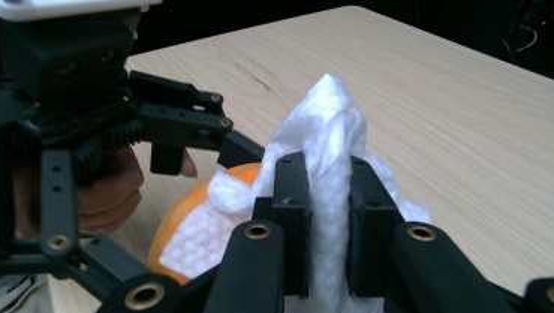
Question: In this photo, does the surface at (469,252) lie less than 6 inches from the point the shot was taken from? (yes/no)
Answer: No.

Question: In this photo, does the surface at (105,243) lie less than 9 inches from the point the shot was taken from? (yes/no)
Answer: Yes.

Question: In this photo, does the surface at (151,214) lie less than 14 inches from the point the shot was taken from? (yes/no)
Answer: Yes.

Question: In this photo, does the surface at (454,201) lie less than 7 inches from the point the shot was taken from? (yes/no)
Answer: No.

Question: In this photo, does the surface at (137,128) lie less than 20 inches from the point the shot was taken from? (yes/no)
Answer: Yes.

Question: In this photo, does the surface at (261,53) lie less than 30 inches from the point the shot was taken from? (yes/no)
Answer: Yes.

